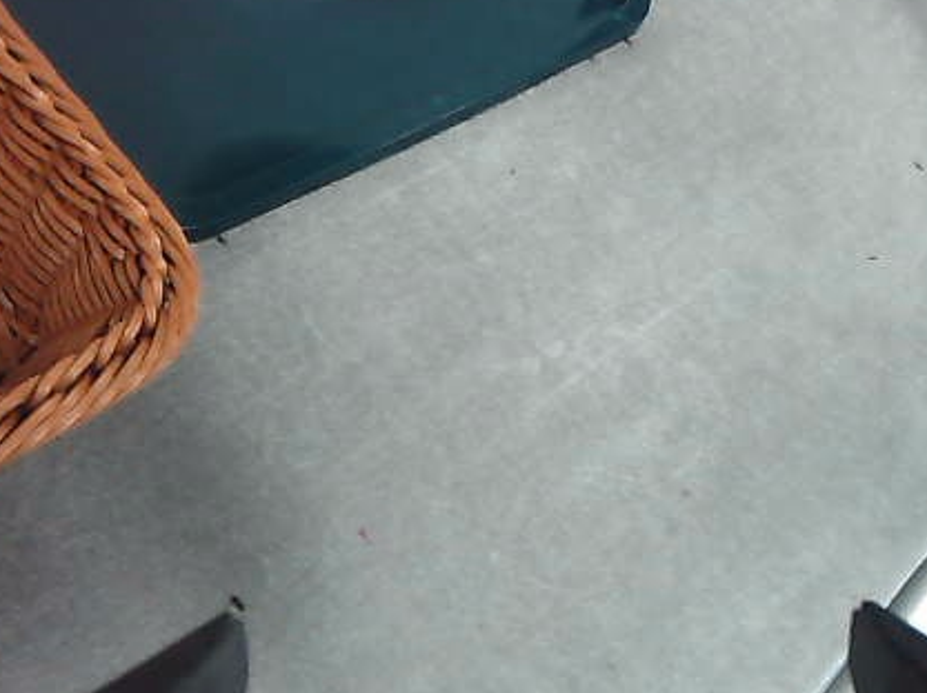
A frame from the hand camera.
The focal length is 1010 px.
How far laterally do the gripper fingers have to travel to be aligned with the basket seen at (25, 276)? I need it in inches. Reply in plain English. Roughly 6.0 inches to the left for the basket.
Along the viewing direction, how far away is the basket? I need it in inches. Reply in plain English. 11.4 inches, roughly.
